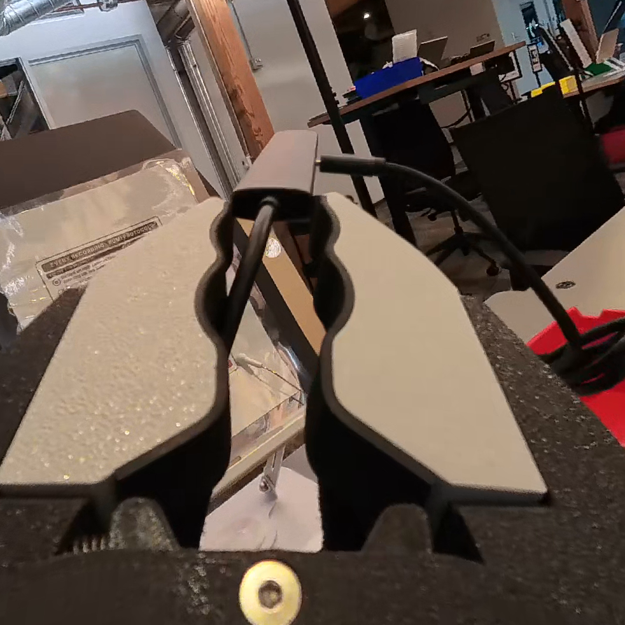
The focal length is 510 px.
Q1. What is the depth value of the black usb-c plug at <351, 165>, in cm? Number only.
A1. 16.5

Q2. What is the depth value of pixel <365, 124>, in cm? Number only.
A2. 266.5

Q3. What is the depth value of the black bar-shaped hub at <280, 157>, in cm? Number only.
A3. 15.2

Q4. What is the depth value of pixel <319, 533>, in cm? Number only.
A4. 58.1

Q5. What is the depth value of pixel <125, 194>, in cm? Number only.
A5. 50.3

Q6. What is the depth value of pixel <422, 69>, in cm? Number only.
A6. 248.4

